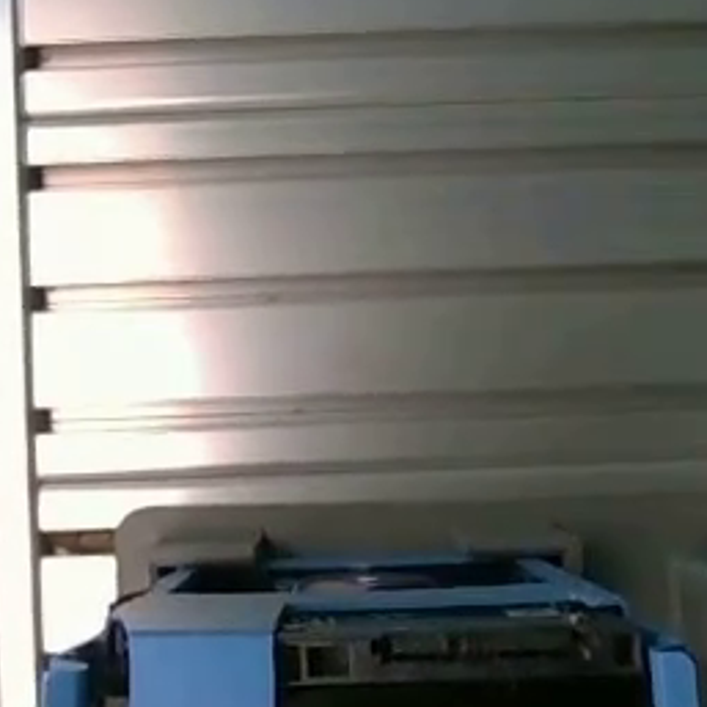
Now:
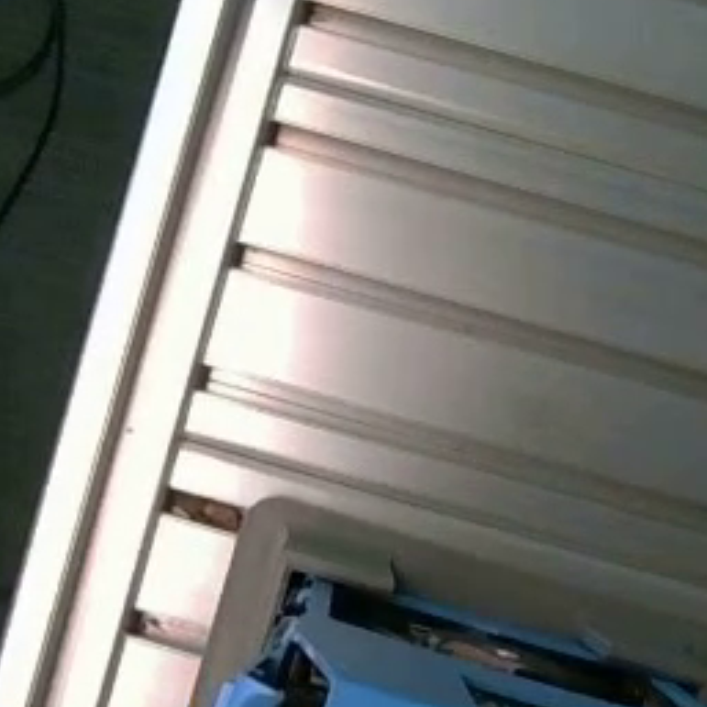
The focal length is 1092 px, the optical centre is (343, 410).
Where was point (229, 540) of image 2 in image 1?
[110, 561]
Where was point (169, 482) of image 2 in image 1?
[38, 526]
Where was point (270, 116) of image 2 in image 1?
[26, 162]
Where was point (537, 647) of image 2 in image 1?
[409, 566]
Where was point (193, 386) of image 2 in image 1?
[34, 431]
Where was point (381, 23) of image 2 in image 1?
[107, 45]
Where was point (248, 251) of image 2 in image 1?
[46, 292]
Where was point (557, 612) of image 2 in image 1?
[431, 530]
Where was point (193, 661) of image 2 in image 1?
hidden
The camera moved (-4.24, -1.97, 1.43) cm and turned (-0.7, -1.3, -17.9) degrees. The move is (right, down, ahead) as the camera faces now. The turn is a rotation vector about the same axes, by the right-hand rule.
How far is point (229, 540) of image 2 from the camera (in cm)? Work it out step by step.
In image 1: (110, 561)
Lens distortion: small
Without the rotation = (110, 561) rotated by (0.7, 1.3, 17.9) degrees = (103, 472)
Shift in x = 103 - 229 = -126 px
Pixels from centre = 103 - 343 = -240 px
Depth = (focal length · move right - pixels from centre · move ahead) / shift = (1092 · (-4.24) - (-240) · 1.43) / (-126) = (-4630.08 - (-343.2)) / (-126) = -4286.88 / (-126) = 34.0 cm
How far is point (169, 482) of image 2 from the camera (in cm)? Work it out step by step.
In image 1: (38, 526)
Lens distortion: small
Without the rotation = (38, 526) rotated by (0.7, 1.3, 17.9) degrees = (46, 417)
Shift in x = 46 - 169 = -123 px
Pixels from centre = 46 - 343 = -297 px
Depth = (focal length · move right - pixels from centre · move ahead) / shift = (1092 · (-4.24) - (-297) · 1.43) / (-123) = (-4630.08 - (-424.71)) / (-123) = -4205.37 / (-123) = 34.2 cm
